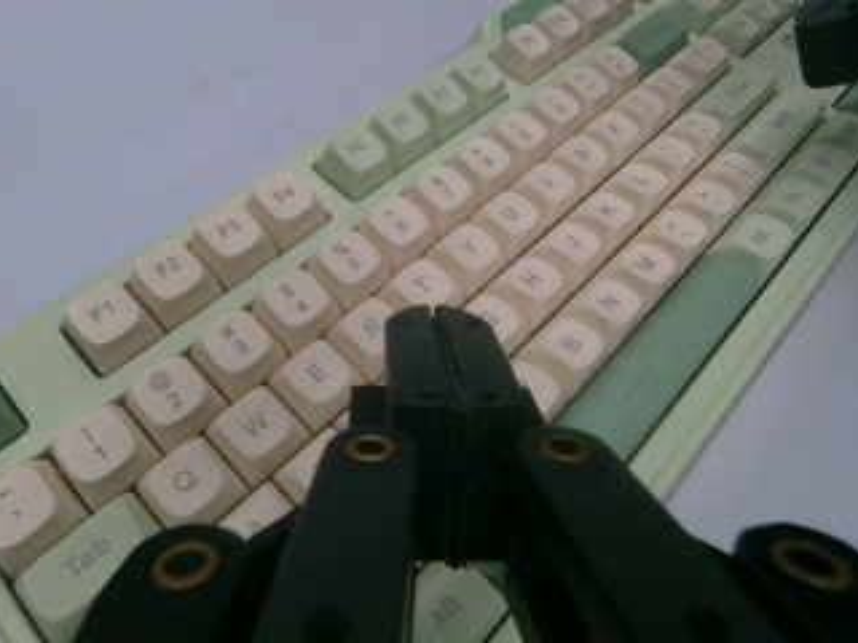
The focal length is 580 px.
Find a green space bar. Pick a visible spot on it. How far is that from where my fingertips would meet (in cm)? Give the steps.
Where the fingertips would meet: at (419, 360), depth ≈ 11.4 cm
Green space bar: at (628, 395), depth ≈ 14.2 cm
Ahead = object depth - fingertip depth = 14.2 - 11.4 = 2.8 cm
Right of the fingertips ≈ 5.3 cm
Down from the fingertips ≈ 1.0 cm
Straight-line distance = √(ahead² + right² + down²) = √(2.8² + 5.3² + 1.0²) = 6.1 cm
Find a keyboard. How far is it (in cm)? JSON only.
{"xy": [609, 188], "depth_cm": 18.3}
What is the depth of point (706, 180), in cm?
18.3
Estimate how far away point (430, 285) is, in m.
0.156
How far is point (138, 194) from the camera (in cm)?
21.5
